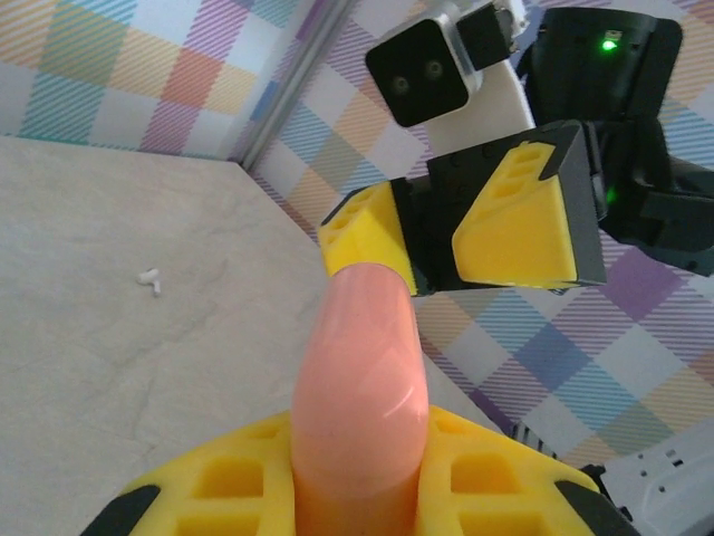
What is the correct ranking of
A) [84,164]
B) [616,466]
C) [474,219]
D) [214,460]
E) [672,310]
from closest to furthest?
[214,460] < [474,219] < [616,466] < [84,164] < [672,310]

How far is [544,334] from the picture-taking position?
2.401ft

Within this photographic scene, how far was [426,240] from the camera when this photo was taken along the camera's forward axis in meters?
0.228

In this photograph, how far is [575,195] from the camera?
0.463 feet

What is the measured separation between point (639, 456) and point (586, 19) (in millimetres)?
389

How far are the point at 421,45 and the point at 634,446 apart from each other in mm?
762

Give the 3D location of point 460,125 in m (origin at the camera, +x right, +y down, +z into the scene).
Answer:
(0.052, -0.069, 0.209)

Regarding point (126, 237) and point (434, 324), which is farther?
point (434, 324)

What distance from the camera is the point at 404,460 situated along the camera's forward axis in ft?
0.199

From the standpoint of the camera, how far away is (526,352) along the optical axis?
2.454ft

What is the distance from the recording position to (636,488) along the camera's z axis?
1.272 feet

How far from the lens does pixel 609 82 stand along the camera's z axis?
0.747 ft

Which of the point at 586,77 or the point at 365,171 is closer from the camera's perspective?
the point at 586,77

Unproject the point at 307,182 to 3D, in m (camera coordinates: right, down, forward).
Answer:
(-0.089, -0.177, 0.896)

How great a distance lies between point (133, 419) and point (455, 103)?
333 mm

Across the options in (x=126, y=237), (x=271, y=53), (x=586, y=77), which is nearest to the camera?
(x=586, y=77)

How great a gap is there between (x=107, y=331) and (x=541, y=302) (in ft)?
2.075

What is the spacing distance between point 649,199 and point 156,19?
2.040ft

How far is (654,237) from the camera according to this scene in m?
0.248

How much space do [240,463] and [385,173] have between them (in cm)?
78.5

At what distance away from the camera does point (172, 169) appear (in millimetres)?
701

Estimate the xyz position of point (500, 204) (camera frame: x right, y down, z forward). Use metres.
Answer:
(0.047, -0.020, 0.136)
